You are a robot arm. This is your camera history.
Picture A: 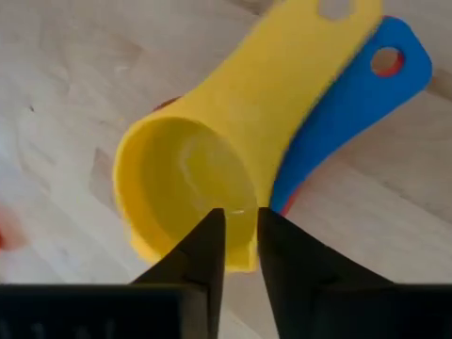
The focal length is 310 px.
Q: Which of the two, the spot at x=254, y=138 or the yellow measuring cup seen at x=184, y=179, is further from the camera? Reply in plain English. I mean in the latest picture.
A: That's the yellow measuring cup seen at x=184, y=179.
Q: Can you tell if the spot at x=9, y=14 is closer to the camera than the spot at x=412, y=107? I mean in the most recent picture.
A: No
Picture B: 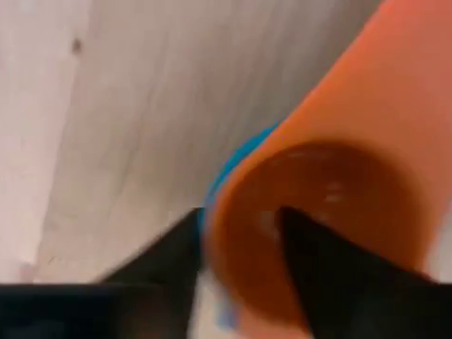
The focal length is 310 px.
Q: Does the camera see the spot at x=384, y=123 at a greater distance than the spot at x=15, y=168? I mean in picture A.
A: No
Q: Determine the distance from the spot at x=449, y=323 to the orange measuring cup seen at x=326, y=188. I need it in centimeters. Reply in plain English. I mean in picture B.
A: Best guess: 7.0 centimetres.
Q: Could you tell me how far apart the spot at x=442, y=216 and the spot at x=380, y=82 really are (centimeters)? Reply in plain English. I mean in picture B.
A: Somewhere around 5.7 centimetres.
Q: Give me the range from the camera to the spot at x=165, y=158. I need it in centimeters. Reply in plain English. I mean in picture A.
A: The spot at x=165, y=158 sits about 14.8 centimetres away.
